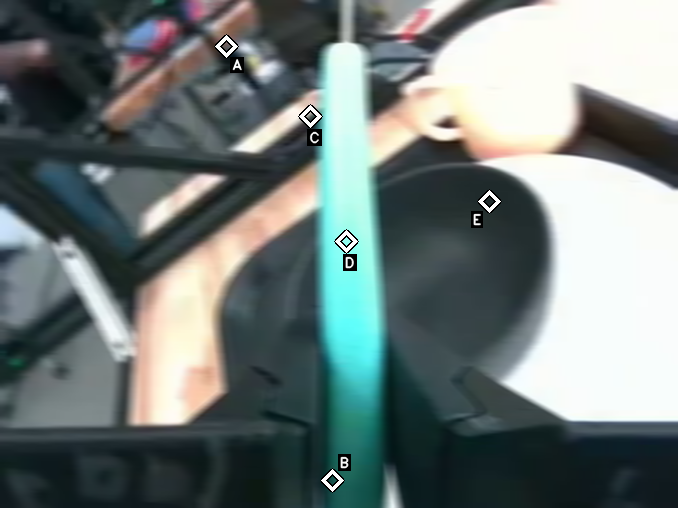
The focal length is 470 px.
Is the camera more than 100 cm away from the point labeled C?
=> nope
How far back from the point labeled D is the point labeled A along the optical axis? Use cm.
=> 128.1
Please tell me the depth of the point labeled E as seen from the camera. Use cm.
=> 27.5
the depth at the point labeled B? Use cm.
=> 7.7
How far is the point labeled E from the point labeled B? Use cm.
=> 22.7
